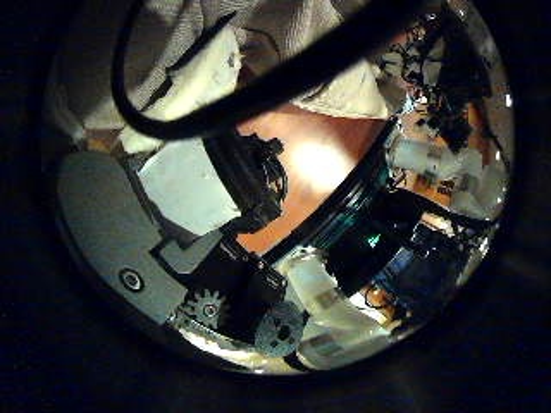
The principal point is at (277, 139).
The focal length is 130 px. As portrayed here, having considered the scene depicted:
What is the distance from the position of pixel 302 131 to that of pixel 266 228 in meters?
0.138

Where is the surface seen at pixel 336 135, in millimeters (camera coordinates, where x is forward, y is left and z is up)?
(167, -80, 6)

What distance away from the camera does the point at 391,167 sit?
323 millimetres

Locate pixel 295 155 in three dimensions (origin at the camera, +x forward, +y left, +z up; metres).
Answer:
(0.151, -0.021, -0.019)

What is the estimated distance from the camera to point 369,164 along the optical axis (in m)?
0.297

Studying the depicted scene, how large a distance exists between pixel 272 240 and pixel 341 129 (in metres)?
0.190

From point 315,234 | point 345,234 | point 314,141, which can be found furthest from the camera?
point 345,234

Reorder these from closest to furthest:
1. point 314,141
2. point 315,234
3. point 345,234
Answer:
point 314,141 < point 315,234 < point 345,234

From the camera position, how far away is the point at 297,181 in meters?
0.158

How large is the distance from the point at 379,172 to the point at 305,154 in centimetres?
32.8

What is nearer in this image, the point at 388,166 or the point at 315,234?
the point at 315,234

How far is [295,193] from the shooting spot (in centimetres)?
16.1

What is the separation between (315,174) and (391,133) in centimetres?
32.5

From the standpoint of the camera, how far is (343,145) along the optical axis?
0.574 feet

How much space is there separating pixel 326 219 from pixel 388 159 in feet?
0.836

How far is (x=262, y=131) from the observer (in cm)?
13.3

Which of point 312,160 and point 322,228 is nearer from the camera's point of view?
point 312,160

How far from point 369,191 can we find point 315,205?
260 millimetres

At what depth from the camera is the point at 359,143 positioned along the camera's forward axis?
187mm

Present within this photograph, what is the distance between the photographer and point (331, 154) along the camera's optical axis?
0.557ft

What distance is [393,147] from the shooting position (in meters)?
0.307

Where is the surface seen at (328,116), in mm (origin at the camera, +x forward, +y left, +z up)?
(157, -64, 29)

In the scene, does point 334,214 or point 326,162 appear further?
point 334,214
